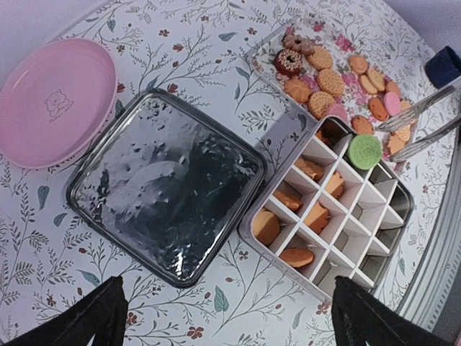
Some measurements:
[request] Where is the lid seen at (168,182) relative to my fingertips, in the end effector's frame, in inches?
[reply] 2.7 in left; 1.7 in down; 7.1 in forward
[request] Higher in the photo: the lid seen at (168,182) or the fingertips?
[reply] the lid seen at (168,182)
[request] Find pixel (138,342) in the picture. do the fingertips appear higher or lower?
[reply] higher
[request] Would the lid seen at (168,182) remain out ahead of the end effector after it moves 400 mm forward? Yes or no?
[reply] no
